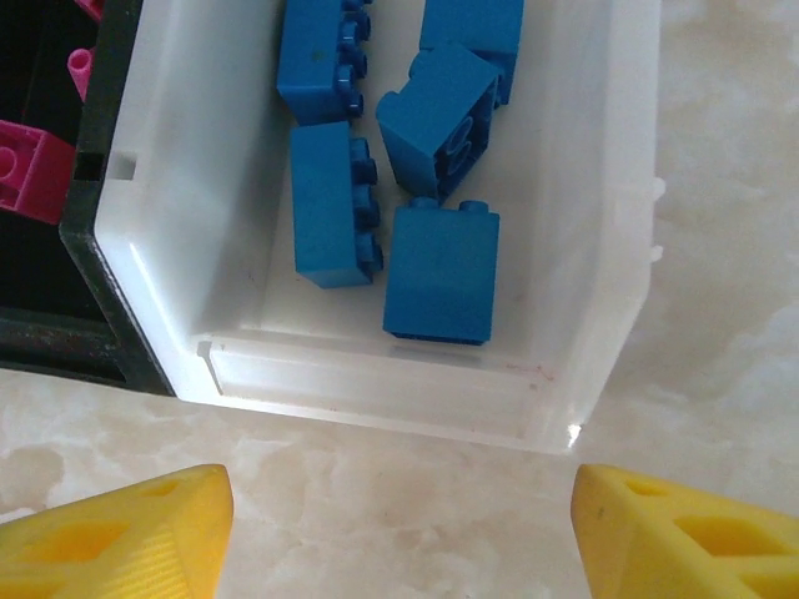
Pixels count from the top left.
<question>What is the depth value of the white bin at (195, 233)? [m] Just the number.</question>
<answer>0.133</answer>
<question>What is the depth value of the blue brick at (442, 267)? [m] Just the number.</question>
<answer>0.145</answer>
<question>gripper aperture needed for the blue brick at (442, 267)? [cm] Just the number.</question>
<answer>3.1</answer>
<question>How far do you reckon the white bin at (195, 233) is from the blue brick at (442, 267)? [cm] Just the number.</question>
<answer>7.0</answer>
